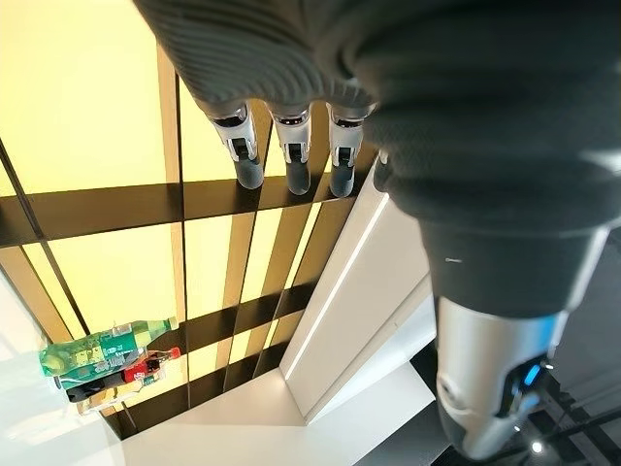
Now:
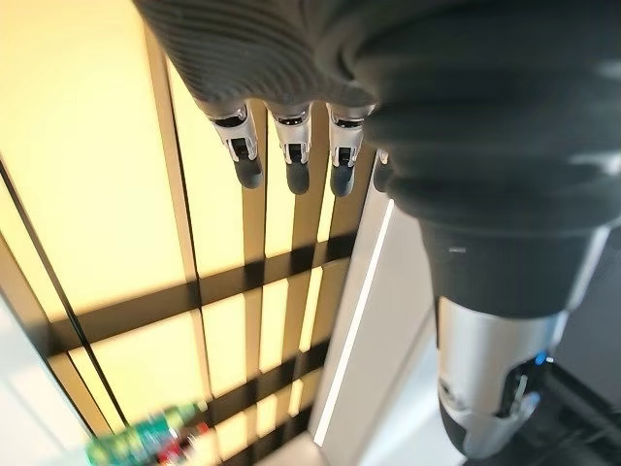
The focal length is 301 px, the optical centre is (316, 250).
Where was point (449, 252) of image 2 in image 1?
on the gripper
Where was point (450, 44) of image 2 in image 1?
on the gripper
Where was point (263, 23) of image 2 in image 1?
on the gripper
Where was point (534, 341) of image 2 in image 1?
on the gripper
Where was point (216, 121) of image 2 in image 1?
on the gripper
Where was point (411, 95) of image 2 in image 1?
on the gripper
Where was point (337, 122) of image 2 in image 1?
on the gripper
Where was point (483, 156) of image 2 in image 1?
on the gripper
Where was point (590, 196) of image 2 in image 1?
on the gripper
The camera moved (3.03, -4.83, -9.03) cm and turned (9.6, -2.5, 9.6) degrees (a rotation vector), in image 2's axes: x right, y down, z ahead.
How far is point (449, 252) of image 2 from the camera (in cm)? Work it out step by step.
In image 1: it moves with the camera, so can't triangulate
Depth by eye: about 6.7 cm
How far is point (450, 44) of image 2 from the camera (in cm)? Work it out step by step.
In image 1: it moves with the camera, so can't triangulate
Depth by eye: about 5.1 cm
